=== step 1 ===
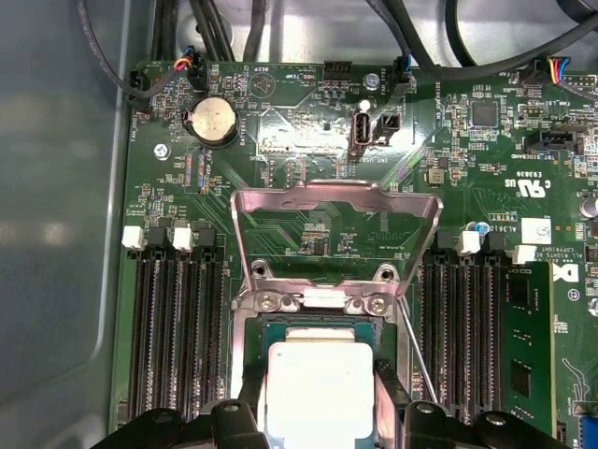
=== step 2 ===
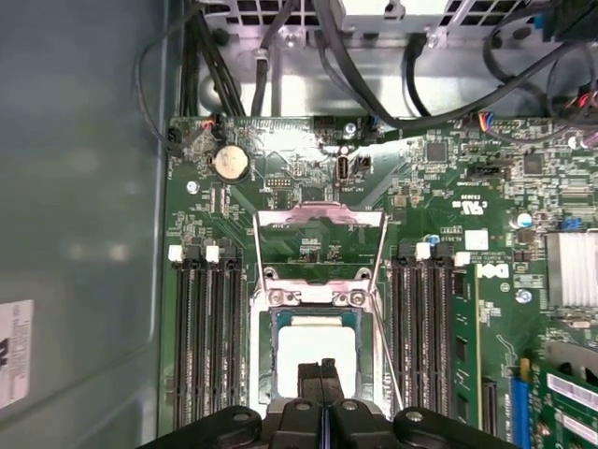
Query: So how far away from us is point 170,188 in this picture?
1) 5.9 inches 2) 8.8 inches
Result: 2
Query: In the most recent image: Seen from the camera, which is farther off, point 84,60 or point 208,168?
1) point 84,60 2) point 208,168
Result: 2
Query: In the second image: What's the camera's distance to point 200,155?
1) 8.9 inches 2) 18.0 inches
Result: 1
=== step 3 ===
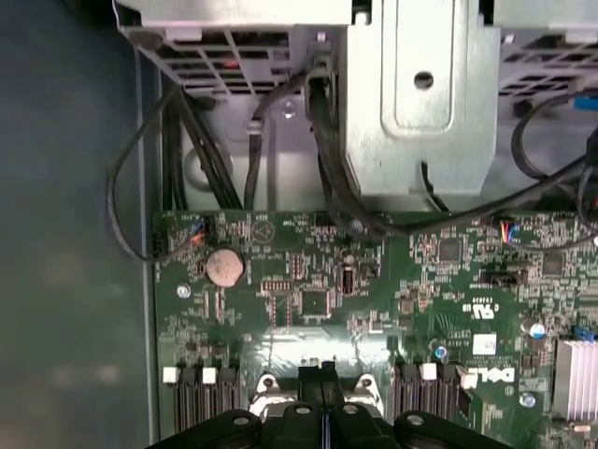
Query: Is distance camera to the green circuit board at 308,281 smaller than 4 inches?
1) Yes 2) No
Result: 2
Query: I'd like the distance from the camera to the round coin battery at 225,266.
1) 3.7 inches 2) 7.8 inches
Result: 2
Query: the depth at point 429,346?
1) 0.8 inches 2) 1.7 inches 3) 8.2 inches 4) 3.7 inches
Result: 3
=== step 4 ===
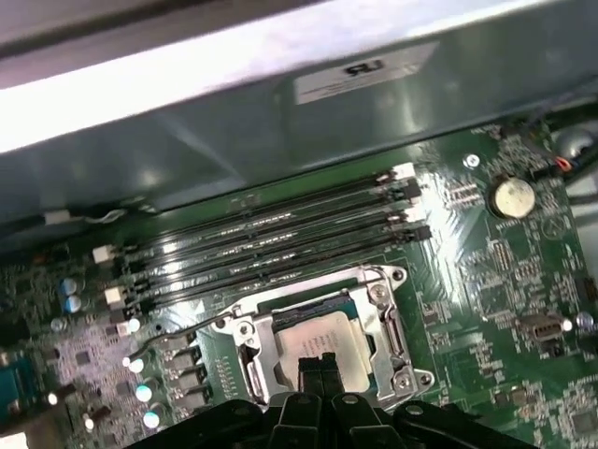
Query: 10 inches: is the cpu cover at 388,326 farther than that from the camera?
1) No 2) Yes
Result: 1
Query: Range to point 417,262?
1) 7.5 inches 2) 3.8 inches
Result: 1
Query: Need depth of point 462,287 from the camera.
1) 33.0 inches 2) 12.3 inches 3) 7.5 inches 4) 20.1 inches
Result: 3
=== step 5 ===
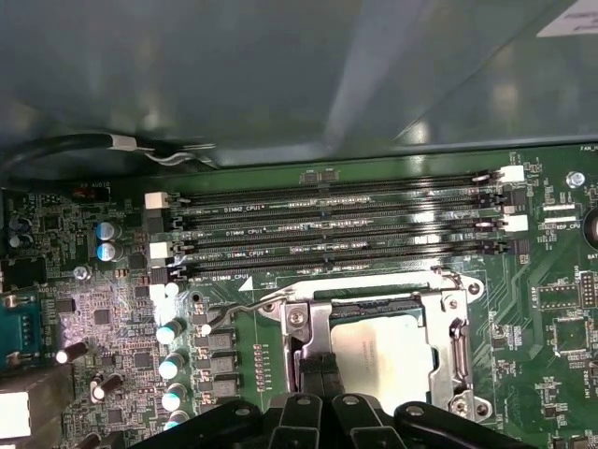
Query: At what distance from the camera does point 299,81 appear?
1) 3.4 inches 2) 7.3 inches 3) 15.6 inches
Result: 1
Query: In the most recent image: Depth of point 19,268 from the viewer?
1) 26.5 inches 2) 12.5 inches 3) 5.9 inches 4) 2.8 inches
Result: 3
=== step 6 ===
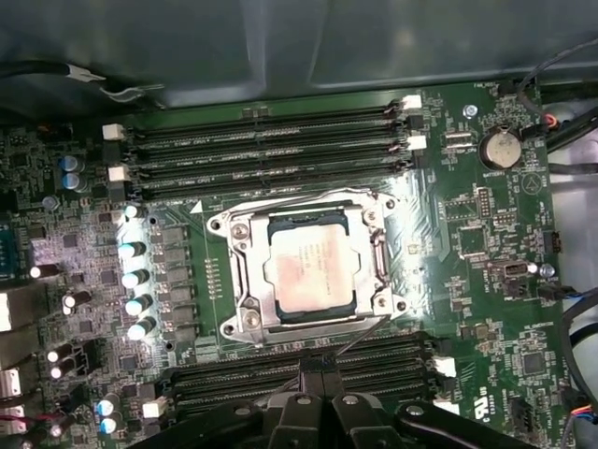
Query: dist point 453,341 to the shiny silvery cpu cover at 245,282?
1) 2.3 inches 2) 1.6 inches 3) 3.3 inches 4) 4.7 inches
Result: 4
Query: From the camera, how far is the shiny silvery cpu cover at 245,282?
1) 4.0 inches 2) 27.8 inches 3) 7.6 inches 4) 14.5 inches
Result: 3
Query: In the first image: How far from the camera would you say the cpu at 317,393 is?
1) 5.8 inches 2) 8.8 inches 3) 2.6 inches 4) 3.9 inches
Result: 1
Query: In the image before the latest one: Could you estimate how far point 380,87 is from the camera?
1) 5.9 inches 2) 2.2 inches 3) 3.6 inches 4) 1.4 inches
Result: 3
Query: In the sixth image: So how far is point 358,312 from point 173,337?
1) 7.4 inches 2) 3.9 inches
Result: 2
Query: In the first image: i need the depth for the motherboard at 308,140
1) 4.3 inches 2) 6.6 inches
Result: 2
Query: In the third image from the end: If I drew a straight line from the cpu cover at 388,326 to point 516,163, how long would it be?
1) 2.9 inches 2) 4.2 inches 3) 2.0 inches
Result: 2
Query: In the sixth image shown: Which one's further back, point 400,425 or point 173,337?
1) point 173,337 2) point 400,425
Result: 1
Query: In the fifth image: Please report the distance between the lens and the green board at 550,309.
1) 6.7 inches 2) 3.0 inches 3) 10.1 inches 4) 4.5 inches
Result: 1
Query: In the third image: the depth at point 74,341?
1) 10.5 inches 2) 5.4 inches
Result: 2
